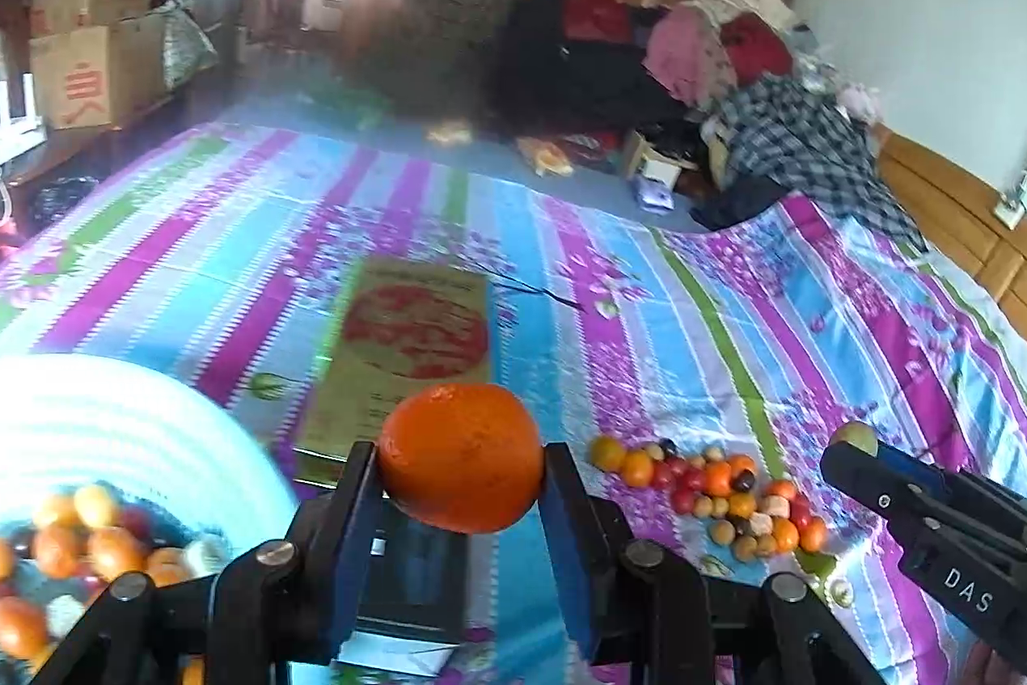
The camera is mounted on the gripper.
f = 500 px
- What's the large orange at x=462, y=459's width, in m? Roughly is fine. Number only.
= 0.04
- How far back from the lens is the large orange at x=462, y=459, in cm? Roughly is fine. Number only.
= 10
